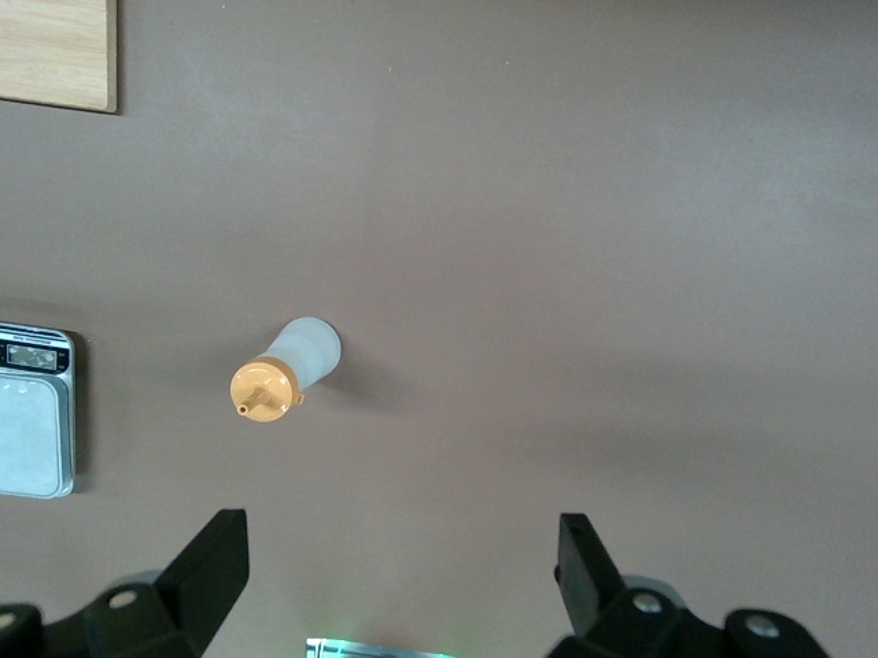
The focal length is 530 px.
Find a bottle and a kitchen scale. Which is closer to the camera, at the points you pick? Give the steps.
Bottle: pixel (303, 355), depth ≈ 49.8 cm
Kitchen scale: pixel (37, 403), depth ≈ 58.2 cm
Comparison: 49.8 < 58.2
Closer to the camera: bottle
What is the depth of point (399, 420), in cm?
61.6
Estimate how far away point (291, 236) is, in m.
0.57
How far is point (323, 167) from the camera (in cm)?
55.7
